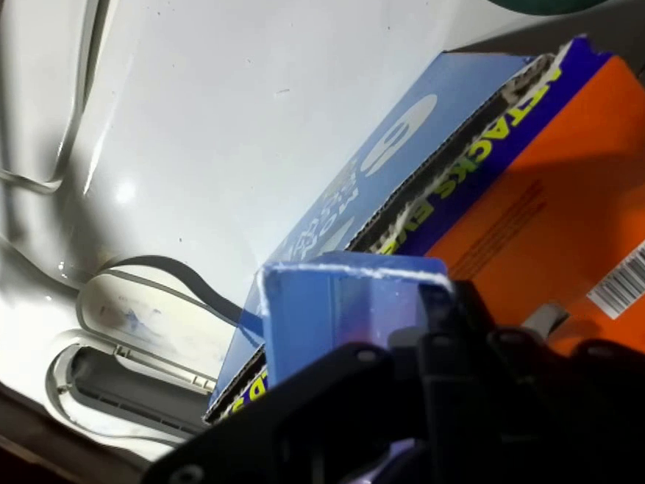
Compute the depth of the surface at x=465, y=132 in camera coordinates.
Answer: It's about 24.4 centimeters away.
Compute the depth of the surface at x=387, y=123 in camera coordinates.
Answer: It's about 46.8 centimeters away.
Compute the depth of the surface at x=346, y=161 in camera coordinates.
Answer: It's about 52.3 centimeters away.
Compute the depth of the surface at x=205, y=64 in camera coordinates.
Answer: It's about 50.1 centimeters away.
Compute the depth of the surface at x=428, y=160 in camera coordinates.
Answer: It's about 26.3 centimeters away.
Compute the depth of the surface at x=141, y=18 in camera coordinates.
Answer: It's about 49.4 centimeters away.
